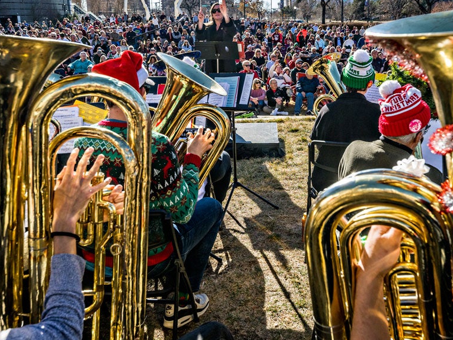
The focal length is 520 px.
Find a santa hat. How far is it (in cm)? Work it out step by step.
Pixel: (125, 69)
Endpoints: (93, 65), (154, 83)
Size in pixels = sqrt((154 - 93)^2 + (83 - 65)^2) = 64 px
Actual size: about 26.5 cm
Distance from the camera = focal length * actual size / size in pixels = 520 * 26.5 / 64 = 215.3 cm
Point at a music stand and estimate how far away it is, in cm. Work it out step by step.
Pixel: (233, 138)
Endpoints: (232, 73), (242, 226)
Size in pixels = sqrt((242 - 232)^2 + (226 - 73)^2) = 153 px
Actual size: about 106.6 cm
Distance from the camera = focal length * actual size / size in pixels = 520 * 106.6 / 153 = 362.3 cm
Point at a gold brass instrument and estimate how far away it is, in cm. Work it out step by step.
Pixel: (190, 107)
Endpoints: (164, 53), (212, 167)
Size in pixels = sqrt((212 - 164)^2 + (167 - 53)^2) = 124 px
Actual size: about 55.7 cm
Distance from the camera = focal length * actual size / size in pixels = 520 * 55.7 / 124 = 233.6 cm
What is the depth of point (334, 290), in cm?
123.7
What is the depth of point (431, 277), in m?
1.158
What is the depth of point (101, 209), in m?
1.589
